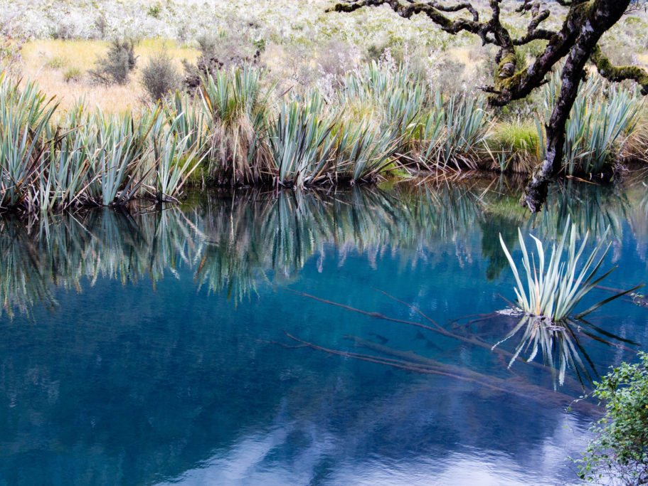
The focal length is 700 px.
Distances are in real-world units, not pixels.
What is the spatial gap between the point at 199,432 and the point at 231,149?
728 cm

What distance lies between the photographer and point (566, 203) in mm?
9974

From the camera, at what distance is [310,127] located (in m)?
10.3

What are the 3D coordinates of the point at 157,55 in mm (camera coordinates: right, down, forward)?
(-4609, -5181, 19317)

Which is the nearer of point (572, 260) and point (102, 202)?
point (572, 260)

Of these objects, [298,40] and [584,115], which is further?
[298,40]

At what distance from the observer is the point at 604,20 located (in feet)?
11.2

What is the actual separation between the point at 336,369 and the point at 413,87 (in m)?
10.4

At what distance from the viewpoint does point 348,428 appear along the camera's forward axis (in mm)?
3661

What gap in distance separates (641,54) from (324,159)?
2376 centimetres

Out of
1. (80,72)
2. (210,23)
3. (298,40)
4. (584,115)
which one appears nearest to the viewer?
(584,115)

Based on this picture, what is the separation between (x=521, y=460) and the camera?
3.39 metres

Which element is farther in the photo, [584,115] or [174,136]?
[584,115]

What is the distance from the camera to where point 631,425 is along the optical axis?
9.10ft

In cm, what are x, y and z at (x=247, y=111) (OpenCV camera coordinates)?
(-113, -193, 1024)

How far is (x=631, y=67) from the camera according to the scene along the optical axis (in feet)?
19.9

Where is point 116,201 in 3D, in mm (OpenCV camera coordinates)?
(-2680, -532, 9005)

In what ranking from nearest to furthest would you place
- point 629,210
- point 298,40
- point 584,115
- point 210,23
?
point 629,210
point 584,115
point 298,40
point 210,23

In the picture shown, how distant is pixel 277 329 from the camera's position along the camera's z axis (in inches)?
200

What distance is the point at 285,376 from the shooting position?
14.0 ft

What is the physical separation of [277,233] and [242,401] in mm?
4273

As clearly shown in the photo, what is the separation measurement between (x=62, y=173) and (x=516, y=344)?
5866mm

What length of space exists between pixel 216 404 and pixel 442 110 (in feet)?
31.4
